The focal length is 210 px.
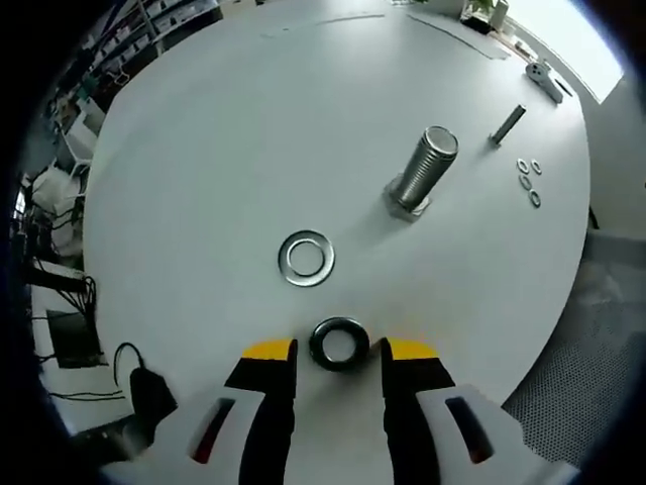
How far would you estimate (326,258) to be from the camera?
13.7cm

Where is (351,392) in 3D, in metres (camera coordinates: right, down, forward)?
(0.012, 0.098, 0.117)

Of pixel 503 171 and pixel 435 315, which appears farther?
pixel 503 171

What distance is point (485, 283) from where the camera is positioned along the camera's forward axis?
0.428 ft

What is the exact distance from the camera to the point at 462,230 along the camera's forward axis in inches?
5.51

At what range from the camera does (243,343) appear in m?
0.12

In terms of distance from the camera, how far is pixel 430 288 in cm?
13.1

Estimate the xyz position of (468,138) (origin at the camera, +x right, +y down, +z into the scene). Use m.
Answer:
(0.134, -0.105, 0.161)

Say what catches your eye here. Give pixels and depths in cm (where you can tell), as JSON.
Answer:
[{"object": "thinner bolt", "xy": [508, 123]}, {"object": "dark washer", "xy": [339, 342], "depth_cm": 12.5}, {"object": "white table", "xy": [203, 152], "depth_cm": 16.3}, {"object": "large threaded stud", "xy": [422, 171], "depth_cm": 10.0}, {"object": "bright silver washer", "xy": [306, 259], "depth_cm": 13.8}]

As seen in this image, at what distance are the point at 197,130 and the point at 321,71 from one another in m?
0.15

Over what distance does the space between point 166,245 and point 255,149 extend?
0.375 ft

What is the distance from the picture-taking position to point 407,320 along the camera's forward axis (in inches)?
5.00

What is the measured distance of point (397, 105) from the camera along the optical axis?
6.70 inches

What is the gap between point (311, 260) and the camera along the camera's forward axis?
0.14 metres

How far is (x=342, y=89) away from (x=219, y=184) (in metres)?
0.15

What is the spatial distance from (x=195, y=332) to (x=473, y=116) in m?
0.34

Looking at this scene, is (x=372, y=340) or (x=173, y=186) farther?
(x=173, y=186)

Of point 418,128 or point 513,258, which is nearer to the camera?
point 513,258
